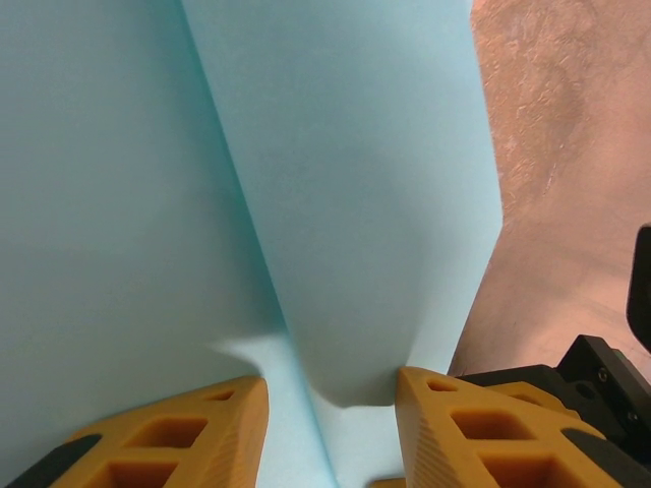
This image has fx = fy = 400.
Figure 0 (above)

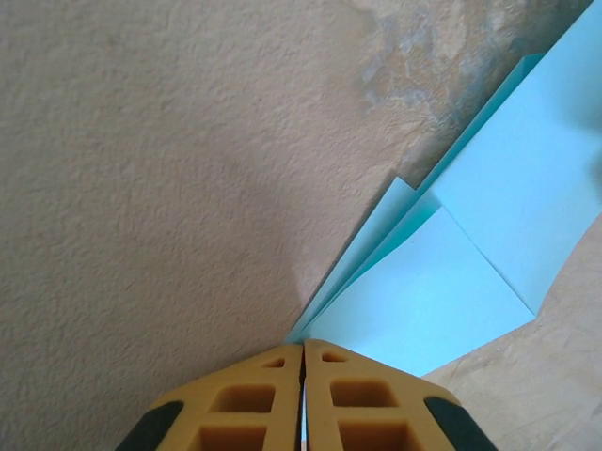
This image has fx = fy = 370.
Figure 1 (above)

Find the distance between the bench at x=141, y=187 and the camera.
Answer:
60 mm
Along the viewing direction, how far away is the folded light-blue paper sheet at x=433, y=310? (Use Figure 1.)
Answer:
111 mm
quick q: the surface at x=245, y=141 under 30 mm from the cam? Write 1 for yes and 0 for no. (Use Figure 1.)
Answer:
0
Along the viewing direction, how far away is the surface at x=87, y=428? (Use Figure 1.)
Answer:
73 mm
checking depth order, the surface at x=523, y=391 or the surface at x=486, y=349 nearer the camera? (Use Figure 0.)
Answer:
the surface at x=523, y=391
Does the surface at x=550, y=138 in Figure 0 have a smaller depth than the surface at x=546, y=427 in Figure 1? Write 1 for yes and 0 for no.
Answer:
1
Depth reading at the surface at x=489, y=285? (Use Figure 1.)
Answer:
121 mm
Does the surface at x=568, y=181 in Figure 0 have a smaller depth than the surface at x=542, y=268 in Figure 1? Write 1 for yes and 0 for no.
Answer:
0
